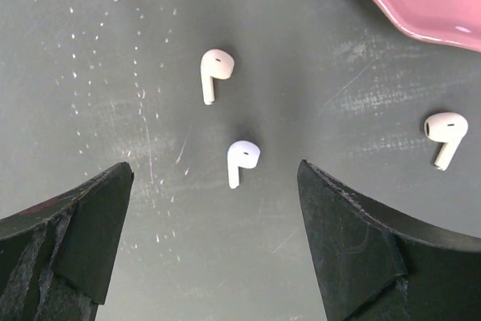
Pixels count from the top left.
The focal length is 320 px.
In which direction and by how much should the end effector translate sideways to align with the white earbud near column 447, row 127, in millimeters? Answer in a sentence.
Centering the tool tip on the white earbud near column 447, row 127 calls for a sideways translation of 116 mm right.
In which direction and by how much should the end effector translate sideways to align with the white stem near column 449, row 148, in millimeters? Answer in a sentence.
Centering the tool tip on the white stem near column 449, row 148 calls for a sideways translation of 122 mm right.
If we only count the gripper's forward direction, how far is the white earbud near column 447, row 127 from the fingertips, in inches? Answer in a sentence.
For the fingertips to be even with the white earbud near column 447, row 127, the arm must advance 0.8 in.
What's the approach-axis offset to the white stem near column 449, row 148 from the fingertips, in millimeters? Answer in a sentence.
Looking down the gripper's axis, the fingertips are behind the white stem near column 449, row 148 by 18 mm.
